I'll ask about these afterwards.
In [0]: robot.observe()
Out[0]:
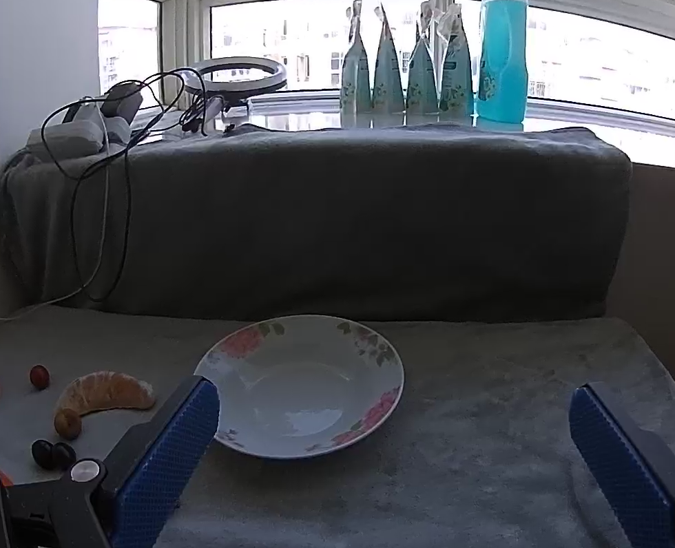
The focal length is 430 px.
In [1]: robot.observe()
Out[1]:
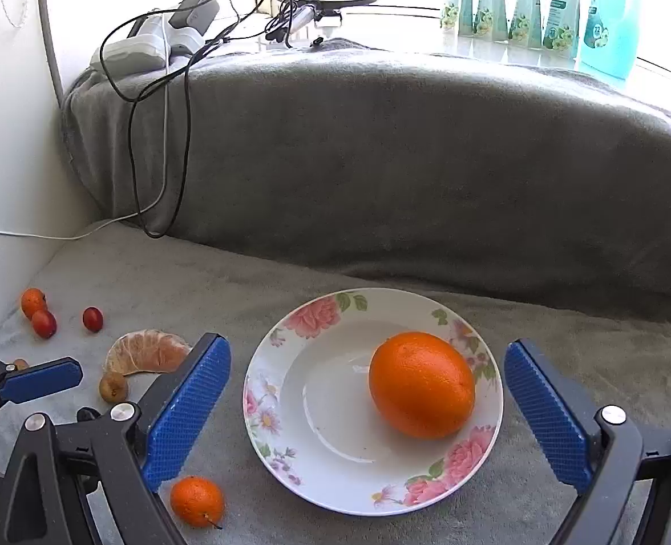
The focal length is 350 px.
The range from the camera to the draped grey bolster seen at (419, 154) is 26.2 centimetres.
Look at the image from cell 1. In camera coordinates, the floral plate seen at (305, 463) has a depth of 20.6 centimetres.
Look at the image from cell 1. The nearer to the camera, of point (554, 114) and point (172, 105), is point (554, 114).
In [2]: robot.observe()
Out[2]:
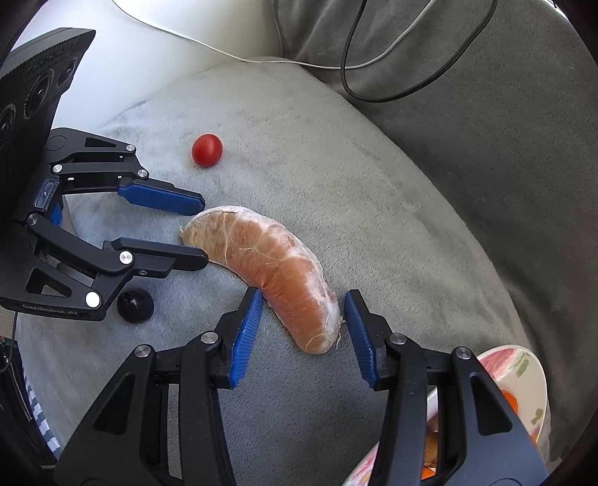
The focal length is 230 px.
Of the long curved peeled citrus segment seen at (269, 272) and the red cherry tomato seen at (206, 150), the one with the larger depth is the red cherry tomato.
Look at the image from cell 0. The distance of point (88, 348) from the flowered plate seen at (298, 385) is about 26.7 centimetres.
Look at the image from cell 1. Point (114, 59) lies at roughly 29.9 centimetres from the camera.
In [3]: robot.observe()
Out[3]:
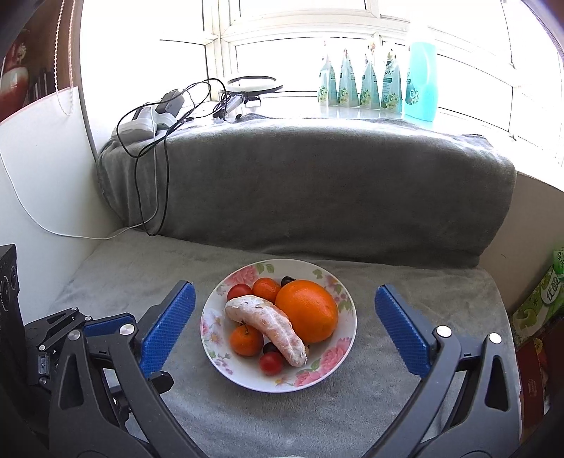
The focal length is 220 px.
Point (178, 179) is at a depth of 33.5 centimetres.
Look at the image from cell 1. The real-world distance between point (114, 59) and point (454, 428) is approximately 49.8 centimetres.
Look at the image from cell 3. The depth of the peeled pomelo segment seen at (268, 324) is 18.6 centimetres.
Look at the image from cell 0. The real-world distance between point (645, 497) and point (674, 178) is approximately 50.5 centimetres.
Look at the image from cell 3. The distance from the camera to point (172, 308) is 8.3 centimetres.
